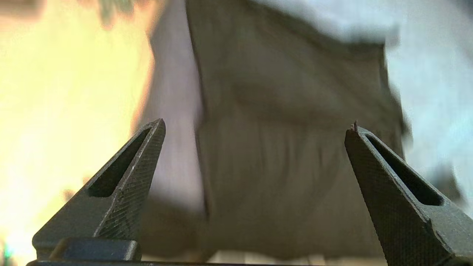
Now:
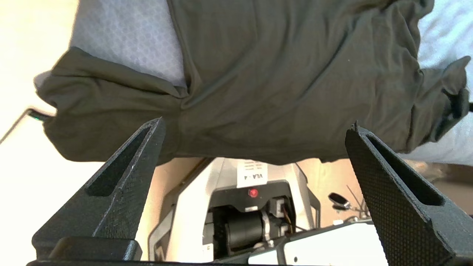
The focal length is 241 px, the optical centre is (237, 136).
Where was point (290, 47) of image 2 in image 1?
[293, 167]
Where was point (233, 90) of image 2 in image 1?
[245, 204]
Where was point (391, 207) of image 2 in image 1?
on the gripper
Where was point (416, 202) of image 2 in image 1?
on the gripper
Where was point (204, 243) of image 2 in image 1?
out of view
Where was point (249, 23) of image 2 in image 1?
[260, 151]
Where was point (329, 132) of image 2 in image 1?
[332, 237]
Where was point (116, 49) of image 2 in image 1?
[159, 171]
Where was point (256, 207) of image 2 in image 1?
out of view
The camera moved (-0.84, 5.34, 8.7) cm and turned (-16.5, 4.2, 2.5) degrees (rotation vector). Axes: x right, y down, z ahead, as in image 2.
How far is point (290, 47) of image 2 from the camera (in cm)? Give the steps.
In image 1: (293, 167)
Lens distortion: small
With the camera's turn undone = (293, 167) rotated by (16.5, -4.2, -2.5) degrees = (275, 95)
Shift in y = 95 − 47 = 48 px
Pixels from centre = 95 − 136 = -41 px
Depth = (focal length × move down − pixels from centre × move ahead) ÷ shift = (241 × 5.34 − (-41) × 8.7) ÷ 48 = (1286.94 − (-356.7)) ÷ 48 = 1643.64 ÷ 48 = 34.2 cm
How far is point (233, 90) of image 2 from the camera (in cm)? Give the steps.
In image 1: (245, 204)
Lens distortion: small
With the camera's turn undone = (245, 204) rotated by (16.5, -4.2, -2.5) degrees = (229, 133)
Shift in y = 133 − 90 = 43 px
Pixels from centre = 133 − 136 = -3 px
Depth = (focal length × move down − pixels from centre × move ahead) ÷ shift = (241 × 5.34 − (-3) × 8.7) ÷ 43 = (1286.94 − (-26.1)) ÷ 43 = 1313.04 ÷ 43 = 30.5 cm
